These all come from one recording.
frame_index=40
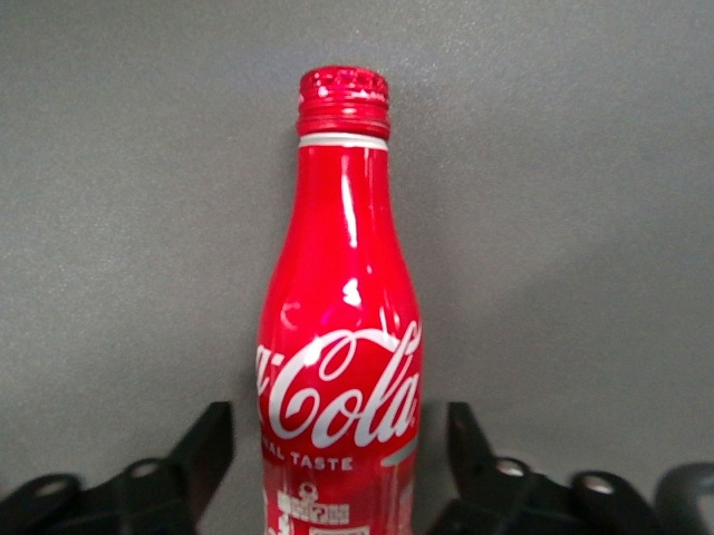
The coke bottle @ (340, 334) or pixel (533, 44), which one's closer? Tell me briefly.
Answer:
The coke bottle @ (340, 334) sits closer.
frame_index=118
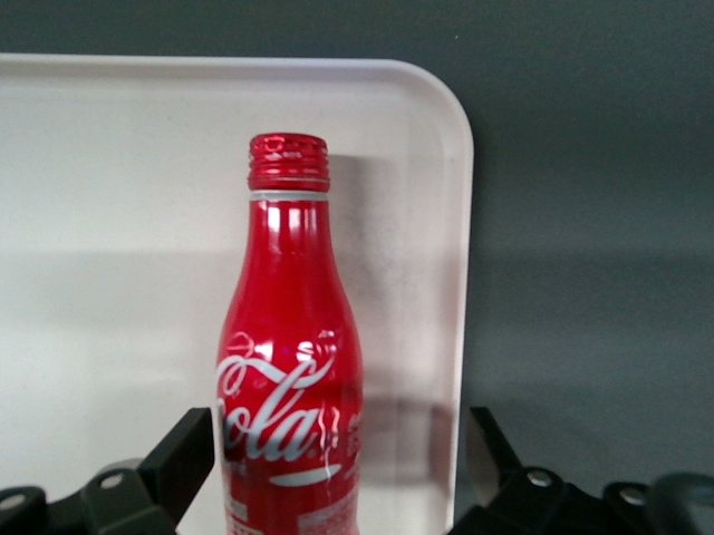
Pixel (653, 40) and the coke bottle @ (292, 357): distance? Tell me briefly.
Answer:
Estimated: 8 in.
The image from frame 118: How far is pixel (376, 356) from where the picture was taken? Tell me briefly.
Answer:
Approximately 7 in.
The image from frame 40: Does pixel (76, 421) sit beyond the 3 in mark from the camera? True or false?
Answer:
true
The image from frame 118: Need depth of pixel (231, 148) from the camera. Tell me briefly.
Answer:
Its depth is about 7 in.
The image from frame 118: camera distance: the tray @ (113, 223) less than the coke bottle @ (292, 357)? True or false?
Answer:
false
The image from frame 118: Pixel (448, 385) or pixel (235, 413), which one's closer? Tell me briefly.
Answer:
Pixel (235, 413) is nearer the lens.
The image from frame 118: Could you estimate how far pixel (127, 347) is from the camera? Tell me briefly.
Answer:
The camera is 8 in from pixel (127, 347).
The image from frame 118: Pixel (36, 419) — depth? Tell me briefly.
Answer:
Looks like 8 in.
